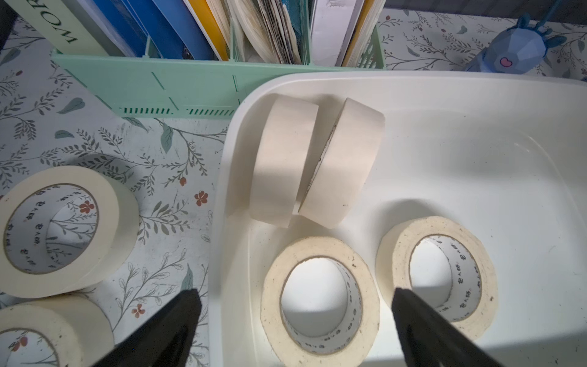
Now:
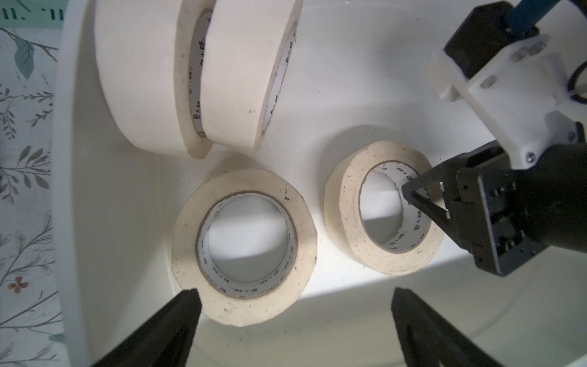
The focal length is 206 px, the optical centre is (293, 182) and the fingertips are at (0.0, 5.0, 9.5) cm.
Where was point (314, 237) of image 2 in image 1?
[376, 304]
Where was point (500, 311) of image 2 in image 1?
out of view
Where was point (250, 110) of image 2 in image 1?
[344, 204]
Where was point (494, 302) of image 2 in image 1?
out of view
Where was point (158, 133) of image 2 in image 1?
[275, 213]
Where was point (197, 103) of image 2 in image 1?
[304, 195]
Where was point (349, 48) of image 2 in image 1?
[401, 133]
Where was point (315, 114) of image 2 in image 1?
[372, 187]
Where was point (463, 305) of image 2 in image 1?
out of view
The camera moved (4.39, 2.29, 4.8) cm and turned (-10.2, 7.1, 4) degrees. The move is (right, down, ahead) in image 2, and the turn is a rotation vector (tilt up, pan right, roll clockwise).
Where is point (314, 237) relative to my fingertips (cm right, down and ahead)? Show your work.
Same point in image 1: (376, 304)
Lens distortion: small
Without the rotation = (376, 304) rotated by (10.2, -7.1, -4) degrees = (348, 251)
Parallax in x = 348 - 314 = 34 px
Pixels from centre = 348 - 293 = 55 px
Depth = (focal length * move right - pixels from centre * move ahead) / parallax = (206 * 4.39 - 55 * 4.8) / 34 = (904.34 - 264) / 34 = 640.34 / 34 = 18.8 cm
Right of the camera ≈ 1.9 cm
Down from the camera ≈ 4.7 cm
Offset = (right, down, depth) - fingertips = (1.9, 4.7, 18.8) - (0.0, 5.0, 9.5) = (1.9, -0.3, 9.3) cm
Between the fingers? no
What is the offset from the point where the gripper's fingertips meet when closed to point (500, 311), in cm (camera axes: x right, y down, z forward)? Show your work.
Same point in image 1: out of view, so can't triangulate
Depth by eye ≈ 21.1 cm
Right of the camera ≈ 21.3 cm
Down from the camera ≈ 12.4 cm
Offset = (right, down, depth) - fingertips = (21.3, 12.4, 21.1) - (0.0, 5.0, 9.5) = (21.3, 7.4, 11.6) cm
Between the fingers? no
